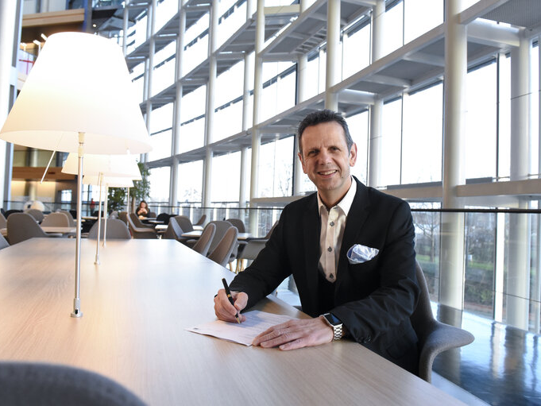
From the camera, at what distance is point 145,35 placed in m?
20.0

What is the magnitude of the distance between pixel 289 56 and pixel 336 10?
3183 mm

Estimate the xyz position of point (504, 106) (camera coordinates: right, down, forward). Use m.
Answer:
(3.11, -1.29, 5.90)

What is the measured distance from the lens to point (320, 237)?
1525mm

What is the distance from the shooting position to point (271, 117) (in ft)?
35.8

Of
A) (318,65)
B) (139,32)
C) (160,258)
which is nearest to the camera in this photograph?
(160,258)

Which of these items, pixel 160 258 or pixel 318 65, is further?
pixel 318 65

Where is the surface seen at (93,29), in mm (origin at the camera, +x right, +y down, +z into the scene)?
(-7688, -7550, 18946)

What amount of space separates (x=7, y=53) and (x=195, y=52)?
7.22 m

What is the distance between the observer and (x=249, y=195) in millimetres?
13335

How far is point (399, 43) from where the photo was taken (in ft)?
26.6

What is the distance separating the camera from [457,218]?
422 cm

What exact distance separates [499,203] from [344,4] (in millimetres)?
5248

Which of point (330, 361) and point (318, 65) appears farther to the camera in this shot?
point (318, 65)

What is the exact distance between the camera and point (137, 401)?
31 centimetres

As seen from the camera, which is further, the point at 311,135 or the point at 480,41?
the point at 480,41

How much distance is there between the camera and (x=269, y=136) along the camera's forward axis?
12103 millimetres

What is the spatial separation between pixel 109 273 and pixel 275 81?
11.1 m

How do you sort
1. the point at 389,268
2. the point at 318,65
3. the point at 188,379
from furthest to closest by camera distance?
the point at 318,65
the point at 389,268
the point at 188,379

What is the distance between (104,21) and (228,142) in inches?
420

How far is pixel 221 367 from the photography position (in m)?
0.86

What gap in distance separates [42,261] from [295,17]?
10.5m

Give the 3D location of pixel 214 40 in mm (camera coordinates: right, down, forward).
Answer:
(-1866, -5358, 14496)
